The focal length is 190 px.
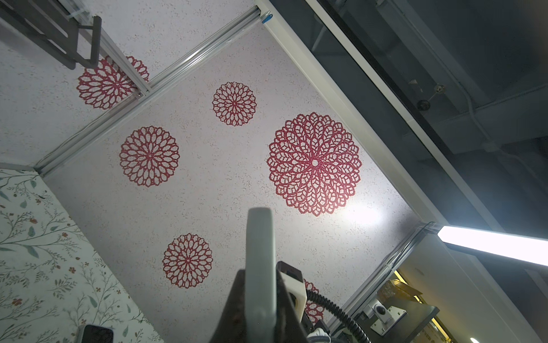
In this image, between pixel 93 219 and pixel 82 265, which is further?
pixel 93 219

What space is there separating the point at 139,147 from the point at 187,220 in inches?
11.97

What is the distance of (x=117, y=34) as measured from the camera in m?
0.499

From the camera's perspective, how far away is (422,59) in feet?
6.068

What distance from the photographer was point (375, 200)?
2.500 ft

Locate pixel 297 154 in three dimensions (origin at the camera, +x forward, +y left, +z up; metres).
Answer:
(0.754, -0.154, 0.058)

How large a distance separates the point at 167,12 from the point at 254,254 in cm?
70.3

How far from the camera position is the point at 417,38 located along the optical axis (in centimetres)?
177.0

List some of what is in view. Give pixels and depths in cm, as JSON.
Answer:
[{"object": "pale grey-blue phone case", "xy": [260, 252], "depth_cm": 7.0}]

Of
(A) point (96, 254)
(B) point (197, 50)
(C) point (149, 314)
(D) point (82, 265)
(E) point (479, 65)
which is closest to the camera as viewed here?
(D) point (82, 265)

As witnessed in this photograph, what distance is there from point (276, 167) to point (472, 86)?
2.128m

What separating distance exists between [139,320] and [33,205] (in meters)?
0.411

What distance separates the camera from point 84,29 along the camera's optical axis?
1.325 ft

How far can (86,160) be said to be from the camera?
2.219 ft

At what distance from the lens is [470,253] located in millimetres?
543

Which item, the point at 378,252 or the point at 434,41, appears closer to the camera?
the point at 378,252

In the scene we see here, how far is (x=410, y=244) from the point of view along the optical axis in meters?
0.726

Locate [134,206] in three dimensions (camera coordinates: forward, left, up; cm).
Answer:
(67.6, 43.2, -11.9)
